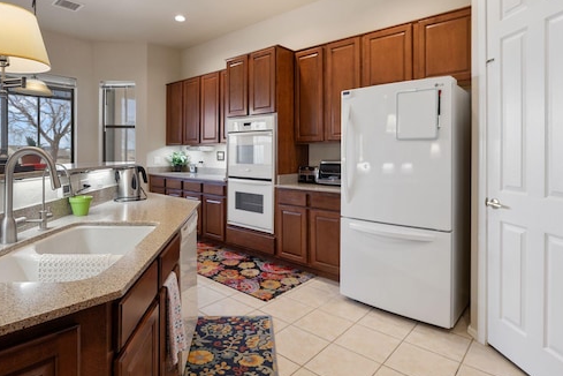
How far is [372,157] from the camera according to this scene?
253 cm

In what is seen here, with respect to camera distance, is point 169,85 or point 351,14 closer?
point 351,14

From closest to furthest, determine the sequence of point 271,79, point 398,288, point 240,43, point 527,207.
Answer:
point 527,207 < point 398,288 < point 271,79 < point 240,43

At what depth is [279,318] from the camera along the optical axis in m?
2.50

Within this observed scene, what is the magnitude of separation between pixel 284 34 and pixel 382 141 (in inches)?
95.0

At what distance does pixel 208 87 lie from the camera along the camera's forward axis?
466cm

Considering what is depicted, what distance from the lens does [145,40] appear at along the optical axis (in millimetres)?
4997

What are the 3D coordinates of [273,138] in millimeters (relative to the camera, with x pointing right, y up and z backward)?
(-94, 529, -3529)

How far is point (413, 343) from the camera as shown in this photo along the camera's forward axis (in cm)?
224

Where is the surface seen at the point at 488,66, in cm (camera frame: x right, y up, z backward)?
(126, 75, -207)

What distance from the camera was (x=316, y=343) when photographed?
220cm

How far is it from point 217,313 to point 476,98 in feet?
7.62

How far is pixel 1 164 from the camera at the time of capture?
145cm

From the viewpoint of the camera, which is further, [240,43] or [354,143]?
[240,43]

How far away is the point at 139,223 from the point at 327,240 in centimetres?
192

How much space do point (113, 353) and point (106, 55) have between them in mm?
5386

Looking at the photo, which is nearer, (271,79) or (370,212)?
(370,212)

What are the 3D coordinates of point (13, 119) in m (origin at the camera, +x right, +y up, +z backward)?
(-3.73, 0.95, -4.38)

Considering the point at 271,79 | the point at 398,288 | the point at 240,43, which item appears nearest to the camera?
the point at 398,288

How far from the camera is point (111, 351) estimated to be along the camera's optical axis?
88cm

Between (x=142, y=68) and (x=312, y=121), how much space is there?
320cm

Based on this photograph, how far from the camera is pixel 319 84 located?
11.4 feet

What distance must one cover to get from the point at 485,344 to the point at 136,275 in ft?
7.24
